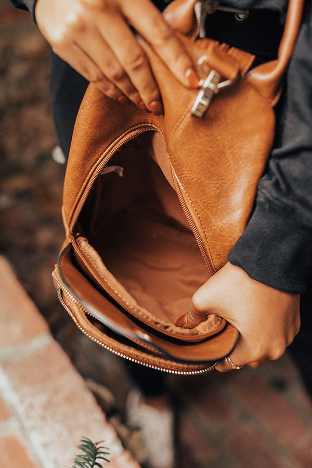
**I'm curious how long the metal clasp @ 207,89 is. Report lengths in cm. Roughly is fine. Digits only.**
5

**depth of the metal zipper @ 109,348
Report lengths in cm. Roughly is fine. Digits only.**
42

